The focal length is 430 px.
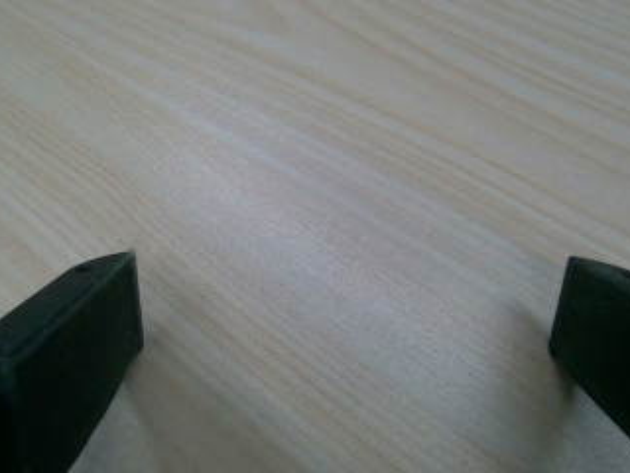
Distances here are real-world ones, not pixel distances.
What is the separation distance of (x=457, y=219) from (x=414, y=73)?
0.054 meters

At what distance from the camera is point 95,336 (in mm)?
66

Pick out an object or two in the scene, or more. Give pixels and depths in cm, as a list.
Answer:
- table [329, 198]: 11.6 cm

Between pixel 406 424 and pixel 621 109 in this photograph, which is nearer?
pixel 406 424

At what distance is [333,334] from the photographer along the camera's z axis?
0.325 feet

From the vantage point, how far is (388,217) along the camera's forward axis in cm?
11.4

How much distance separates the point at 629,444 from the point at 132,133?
0.472 ft

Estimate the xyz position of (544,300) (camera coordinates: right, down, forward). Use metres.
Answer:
(0.055, 0.015, 0.104)

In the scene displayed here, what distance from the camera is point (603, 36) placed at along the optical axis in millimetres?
147

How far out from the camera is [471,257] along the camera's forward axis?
0.109 metres

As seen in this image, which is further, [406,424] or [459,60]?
[459,60]

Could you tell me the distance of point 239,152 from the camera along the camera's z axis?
12.2cm

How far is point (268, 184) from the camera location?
0.117 m

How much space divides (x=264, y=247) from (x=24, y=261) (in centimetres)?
6.1

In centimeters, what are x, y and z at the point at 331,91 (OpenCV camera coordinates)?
(0.5, -4.5, 13.4)

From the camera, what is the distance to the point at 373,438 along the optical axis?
8.9 centimetres

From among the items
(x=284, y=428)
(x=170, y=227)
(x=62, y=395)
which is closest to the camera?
(x=62, y=395)

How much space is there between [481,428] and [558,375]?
0.022 m
